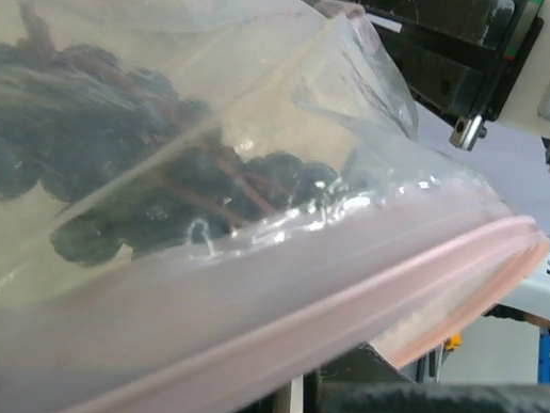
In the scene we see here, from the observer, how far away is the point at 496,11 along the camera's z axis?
188mm

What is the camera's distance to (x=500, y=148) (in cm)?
65.6

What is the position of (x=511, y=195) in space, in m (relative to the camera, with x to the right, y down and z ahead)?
(0.377, -0.017, 0.697)

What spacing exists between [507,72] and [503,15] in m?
0.03

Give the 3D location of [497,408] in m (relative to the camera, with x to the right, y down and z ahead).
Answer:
(0.015, 0.014, 0.030)

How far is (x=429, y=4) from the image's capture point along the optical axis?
213mm

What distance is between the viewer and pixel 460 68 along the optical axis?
203mm

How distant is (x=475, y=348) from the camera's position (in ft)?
7.69

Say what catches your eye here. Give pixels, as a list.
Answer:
- pink zip strip [219,321]

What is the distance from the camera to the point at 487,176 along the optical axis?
0.70m

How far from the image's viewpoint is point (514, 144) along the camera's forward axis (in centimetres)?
64.1

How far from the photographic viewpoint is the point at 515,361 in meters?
2.31
